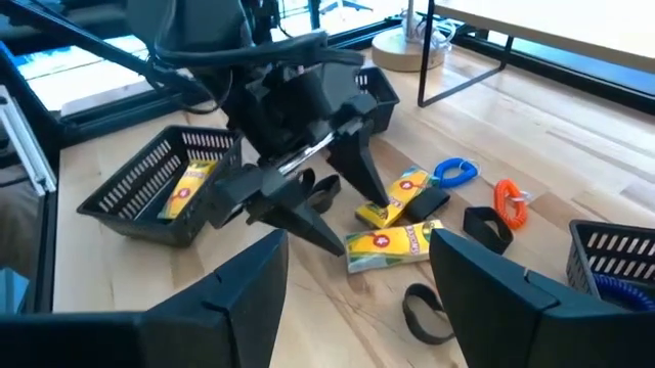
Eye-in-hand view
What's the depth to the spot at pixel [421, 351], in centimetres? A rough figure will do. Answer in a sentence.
Seen from the camera, the spot at pixel [421, 351] lies at a depth of 25 centimetres.
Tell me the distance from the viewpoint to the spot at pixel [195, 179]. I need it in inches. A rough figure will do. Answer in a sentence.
In this image, the depth of the spot at pixel [195, 179] is roughly 16 inches.
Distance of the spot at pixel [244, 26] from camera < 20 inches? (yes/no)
yes
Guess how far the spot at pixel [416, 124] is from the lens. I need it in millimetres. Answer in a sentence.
The distance from the camera to the spot at pixel [416, 124] is 481 millimetres.
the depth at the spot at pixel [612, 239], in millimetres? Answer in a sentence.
Measured from the camera, the spot at pixel [612, 239] is 264 millimetres away.
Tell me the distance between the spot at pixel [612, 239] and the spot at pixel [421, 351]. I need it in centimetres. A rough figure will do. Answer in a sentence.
The 3D distance between the spot at pixel [612, 239] and the spot at pixel [421, 351] comes to 18 centimetres.
